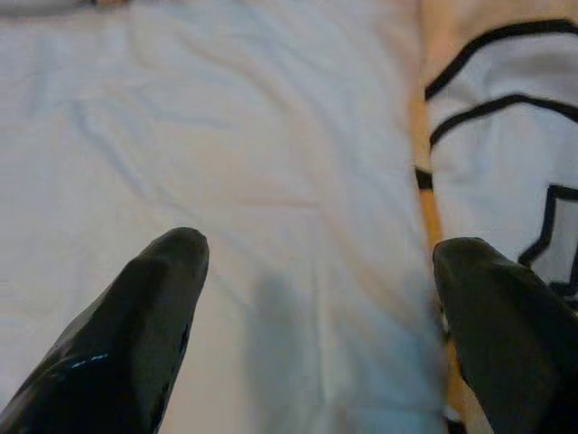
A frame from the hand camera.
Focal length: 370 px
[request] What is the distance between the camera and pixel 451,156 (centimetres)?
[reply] 16.1
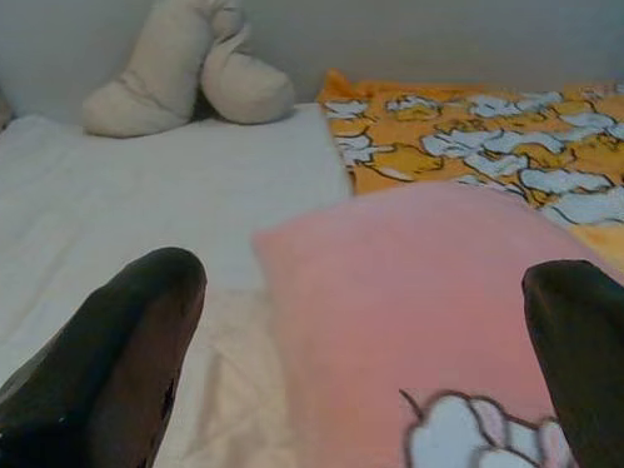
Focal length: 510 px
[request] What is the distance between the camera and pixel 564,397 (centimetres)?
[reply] 8.8
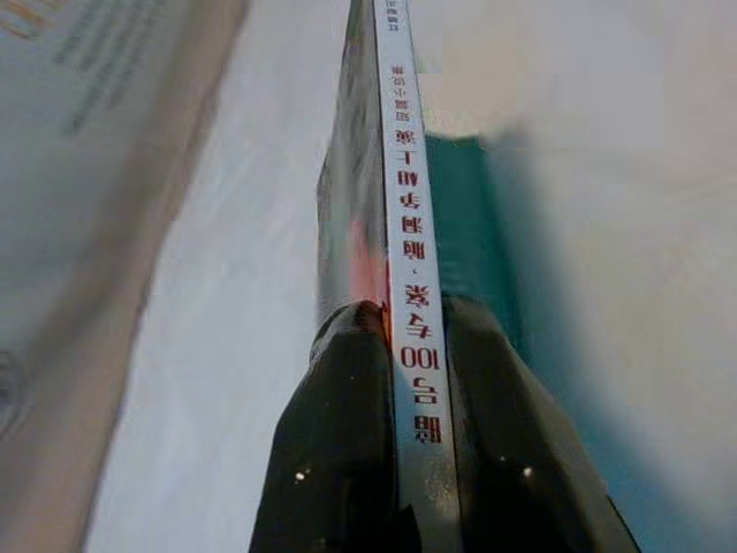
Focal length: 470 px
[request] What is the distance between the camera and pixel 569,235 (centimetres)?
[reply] 16.8
